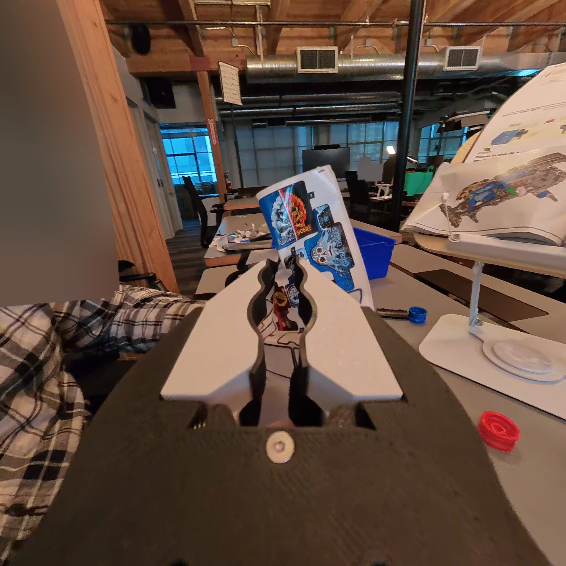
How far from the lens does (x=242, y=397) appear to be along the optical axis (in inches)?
2.79

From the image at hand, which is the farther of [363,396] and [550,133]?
[550,133]

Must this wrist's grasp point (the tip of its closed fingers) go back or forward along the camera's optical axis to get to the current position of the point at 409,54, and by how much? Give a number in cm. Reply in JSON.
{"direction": "forward", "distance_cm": 74.4}

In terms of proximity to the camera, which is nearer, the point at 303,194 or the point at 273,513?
the point at 273,513

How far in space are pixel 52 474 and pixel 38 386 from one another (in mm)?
85

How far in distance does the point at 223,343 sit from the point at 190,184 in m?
2.50

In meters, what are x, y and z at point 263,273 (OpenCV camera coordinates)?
(-0.010, -0.005, 0.117)

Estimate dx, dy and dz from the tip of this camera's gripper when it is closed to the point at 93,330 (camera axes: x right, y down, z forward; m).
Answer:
(-0.275, 0.084, 0.192)

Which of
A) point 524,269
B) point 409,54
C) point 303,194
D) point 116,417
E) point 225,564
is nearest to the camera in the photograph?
point 225,564

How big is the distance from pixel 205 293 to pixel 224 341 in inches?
22.62

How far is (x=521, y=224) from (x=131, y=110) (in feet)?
18.69

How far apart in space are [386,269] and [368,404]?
0.63 meters

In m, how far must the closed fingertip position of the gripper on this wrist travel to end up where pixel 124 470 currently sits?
0.12

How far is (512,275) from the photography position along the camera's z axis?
1.86 metres

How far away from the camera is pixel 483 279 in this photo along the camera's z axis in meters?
0.59

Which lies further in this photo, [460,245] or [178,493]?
[460,245]

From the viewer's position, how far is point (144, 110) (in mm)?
4531

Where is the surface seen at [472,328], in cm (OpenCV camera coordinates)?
(31.7, 7.6, 39.7)

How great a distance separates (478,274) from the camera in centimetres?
34.6

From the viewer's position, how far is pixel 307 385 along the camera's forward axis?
0.08m

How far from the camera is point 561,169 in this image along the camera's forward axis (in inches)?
10.43

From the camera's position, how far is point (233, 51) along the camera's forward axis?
4.15 metres

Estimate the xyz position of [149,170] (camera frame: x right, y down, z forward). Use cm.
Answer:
(-253.5, -212.7, 450.3)

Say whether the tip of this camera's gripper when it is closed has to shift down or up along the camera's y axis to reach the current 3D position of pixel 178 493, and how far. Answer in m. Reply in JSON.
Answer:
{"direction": "down", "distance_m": 0.053}

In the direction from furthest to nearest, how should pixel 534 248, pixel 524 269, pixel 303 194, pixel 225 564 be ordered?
pixel 524 269, pixel 534 248, pixel 303 194, pixel 225 564

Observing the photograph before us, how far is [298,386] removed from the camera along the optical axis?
31.1 cm

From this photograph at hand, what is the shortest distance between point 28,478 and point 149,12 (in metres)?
5.57
